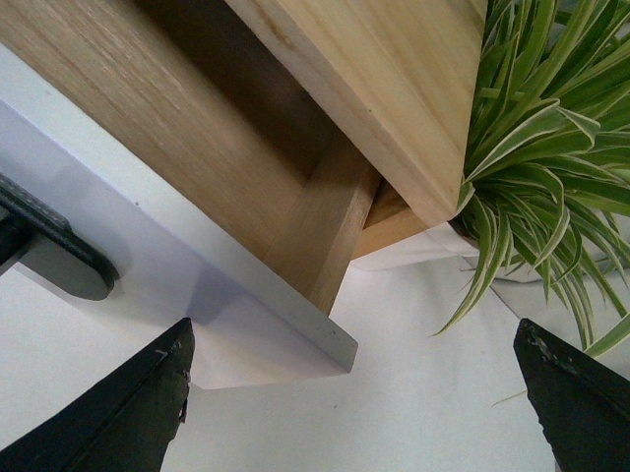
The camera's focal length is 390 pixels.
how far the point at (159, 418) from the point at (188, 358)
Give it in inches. 0.5in
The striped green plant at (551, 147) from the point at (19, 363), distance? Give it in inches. 12.9in
